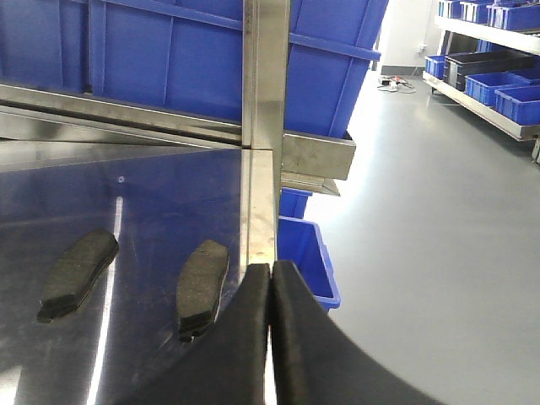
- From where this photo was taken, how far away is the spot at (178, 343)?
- ~12 inches
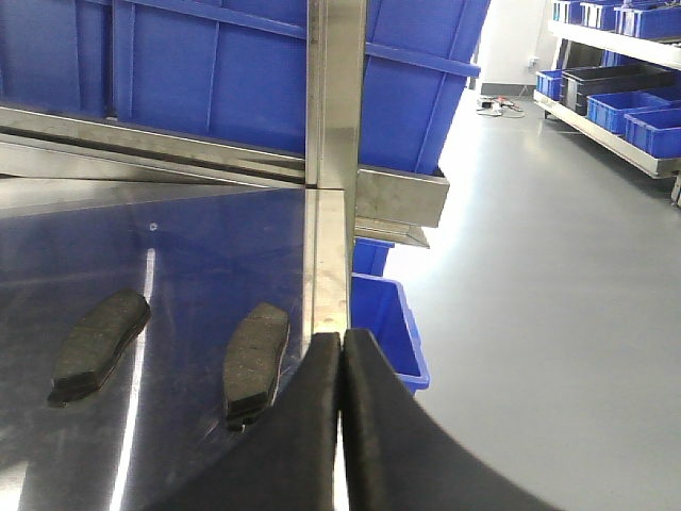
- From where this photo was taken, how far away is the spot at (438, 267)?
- ~84 inches
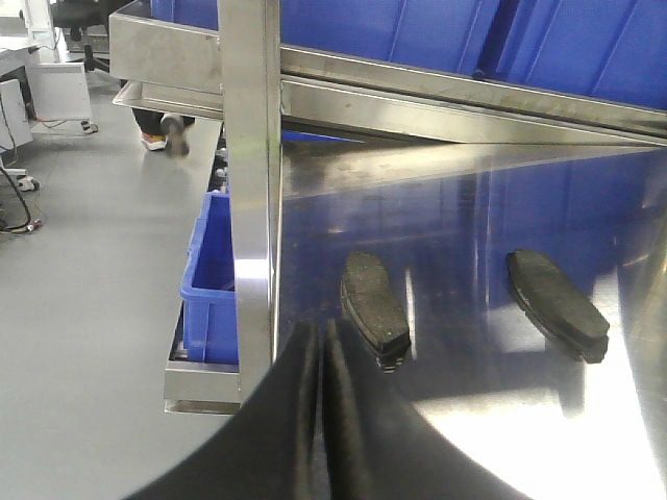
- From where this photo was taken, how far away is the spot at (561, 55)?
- ~27 inches
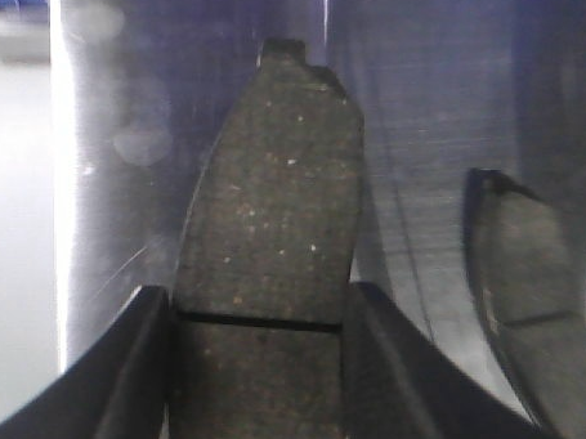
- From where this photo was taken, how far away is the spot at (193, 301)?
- ~5 inches
